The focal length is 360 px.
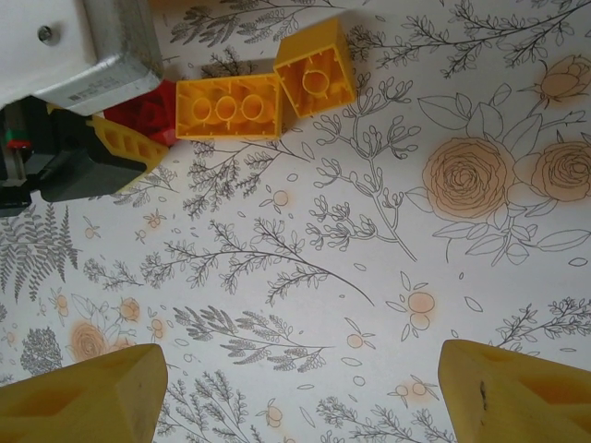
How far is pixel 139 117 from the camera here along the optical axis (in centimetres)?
21.3

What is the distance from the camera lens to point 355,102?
18.8cm

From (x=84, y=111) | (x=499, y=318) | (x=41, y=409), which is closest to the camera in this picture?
(x=41, y=409)

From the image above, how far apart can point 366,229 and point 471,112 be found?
2.97 inches

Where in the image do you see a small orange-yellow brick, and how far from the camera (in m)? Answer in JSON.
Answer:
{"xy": [316, 78], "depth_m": 0.179}

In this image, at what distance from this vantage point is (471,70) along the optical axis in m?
0.17

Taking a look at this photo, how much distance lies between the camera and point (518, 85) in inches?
6.30

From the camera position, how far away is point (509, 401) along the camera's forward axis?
6.5 centimetres

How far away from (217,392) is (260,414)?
0.108 feet

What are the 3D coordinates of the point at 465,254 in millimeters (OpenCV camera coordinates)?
(81, 16, 174)

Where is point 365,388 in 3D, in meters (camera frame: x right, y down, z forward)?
(0.037, 0.092, 0.198)

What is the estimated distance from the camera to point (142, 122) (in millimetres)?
212

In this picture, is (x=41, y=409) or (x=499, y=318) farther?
(x=499, y=318)

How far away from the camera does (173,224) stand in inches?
9.39

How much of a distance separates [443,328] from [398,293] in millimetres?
28

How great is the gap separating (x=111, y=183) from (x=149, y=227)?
57 millimetres

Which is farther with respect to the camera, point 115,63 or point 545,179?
point 545,179

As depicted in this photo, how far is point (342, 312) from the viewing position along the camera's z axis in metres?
0.20
